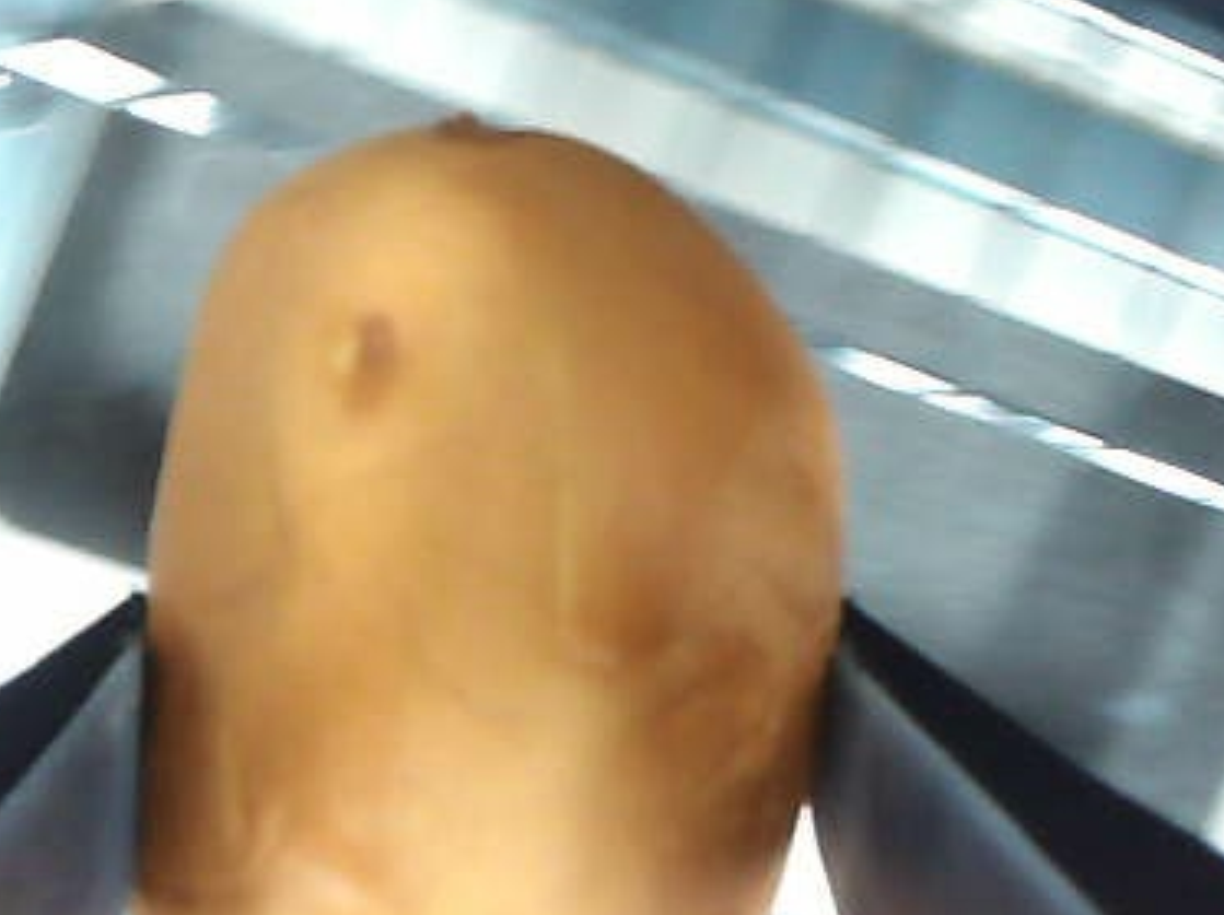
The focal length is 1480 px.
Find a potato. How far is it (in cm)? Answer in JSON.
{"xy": [497, 526], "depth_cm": 10.1}
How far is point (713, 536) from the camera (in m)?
0.105
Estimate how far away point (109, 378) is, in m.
0.272
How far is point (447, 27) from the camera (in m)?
0.269
